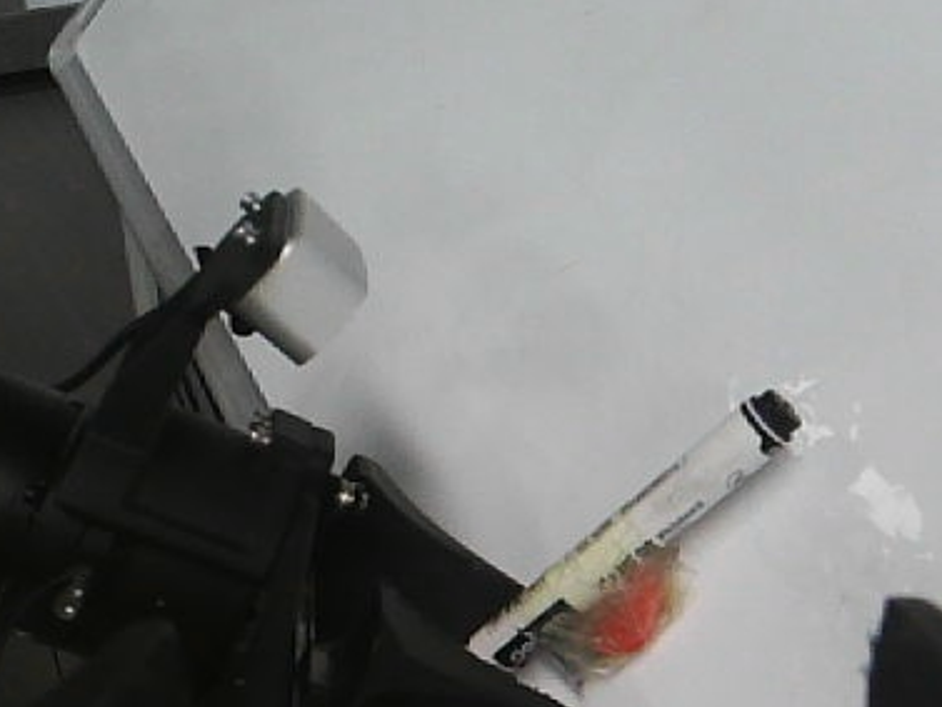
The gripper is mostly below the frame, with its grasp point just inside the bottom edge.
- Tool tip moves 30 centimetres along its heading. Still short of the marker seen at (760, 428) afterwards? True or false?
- False
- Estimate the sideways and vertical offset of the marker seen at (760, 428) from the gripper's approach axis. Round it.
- Aligning the claw with the marker seen at (760, 428) in the gripper's own frame takes 0.06 metres right and 0.06 metres down.
